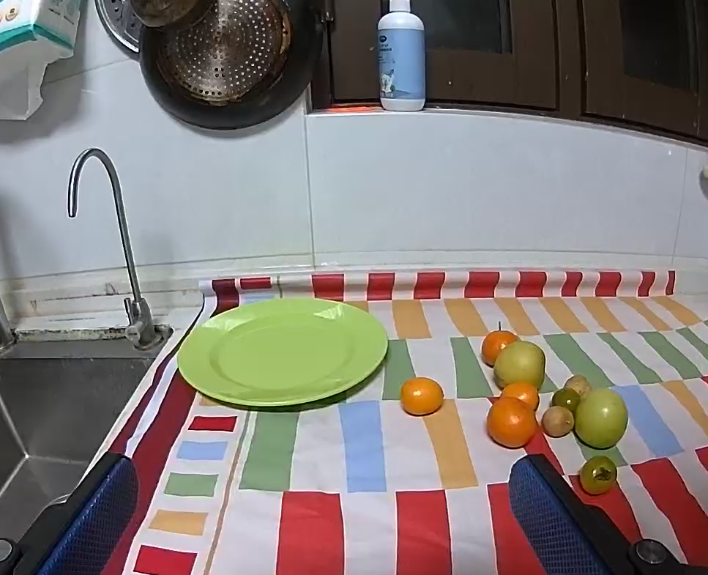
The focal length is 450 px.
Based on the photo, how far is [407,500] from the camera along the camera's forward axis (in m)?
0.28

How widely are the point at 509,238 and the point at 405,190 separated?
0.532ft

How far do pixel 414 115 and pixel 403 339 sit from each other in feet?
0.91

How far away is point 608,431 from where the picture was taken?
0.31 meters

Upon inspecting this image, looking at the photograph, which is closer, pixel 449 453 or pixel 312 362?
pixel 449 453

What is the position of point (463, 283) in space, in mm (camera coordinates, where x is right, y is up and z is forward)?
(148, 6, 593)

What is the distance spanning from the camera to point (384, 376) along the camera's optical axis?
43.2 centimetres

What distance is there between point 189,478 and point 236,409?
88 millimetres

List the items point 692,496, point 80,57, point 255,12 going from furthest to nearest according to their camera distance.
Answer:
point 80,57 → point 255,12 → point 692,496

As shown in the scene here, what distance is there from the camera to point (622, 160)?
21.82 inches

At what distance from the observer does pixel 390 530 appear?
0.26 meters

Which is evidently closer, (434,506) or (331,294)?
(434,506)

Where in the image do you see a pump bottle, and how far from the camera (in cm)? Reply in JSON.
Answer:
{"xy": [400, 50], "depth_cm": 50.7}

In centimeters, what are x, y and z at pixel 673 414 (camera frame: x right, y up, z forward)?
(31.6, -11.4, 34.6)

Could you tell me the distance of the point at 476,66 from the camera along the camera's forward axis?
0.57 m

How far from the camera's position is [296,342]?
0.49 meters

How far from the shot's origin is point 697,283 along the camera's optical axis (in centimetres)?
61.0

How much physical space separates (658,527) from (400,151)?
0.49 meters
